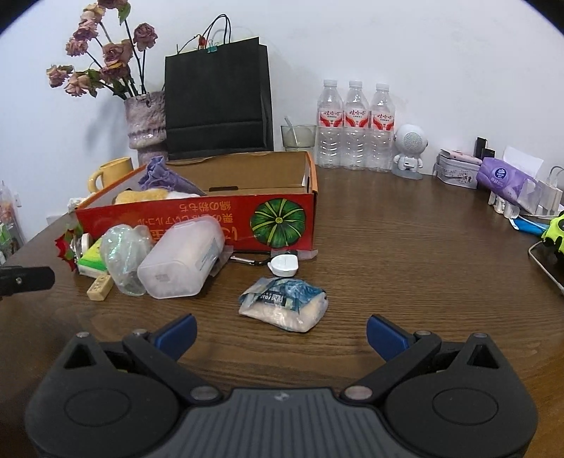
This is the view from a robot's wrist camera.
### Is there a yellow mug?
Yes, there is a yellow mug on the left.

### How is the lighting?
Bright and fairly even.

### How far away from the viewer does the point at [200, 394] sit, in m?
~0.055 meters

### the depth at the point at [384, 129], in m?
~0.537 meters

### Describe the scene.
A dark wooden table against a white wall holds a red cardboard box, a black paper bag, a vase of dried-looking flowers and several clear bottles. A small clear packet with a dark blue and white pattern lies near the middle, with other plastic-wrapped items by the box. Two black gripper fingers with blue pads reach in from the bottom.

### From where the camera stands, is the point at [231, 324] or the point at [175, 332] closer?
The point at [175, 332]

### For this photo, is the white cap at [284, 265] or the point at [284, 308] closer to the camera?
The point at [284, 308]

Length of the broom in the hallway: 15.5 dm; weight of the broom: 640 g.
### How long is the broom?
15.5 dm

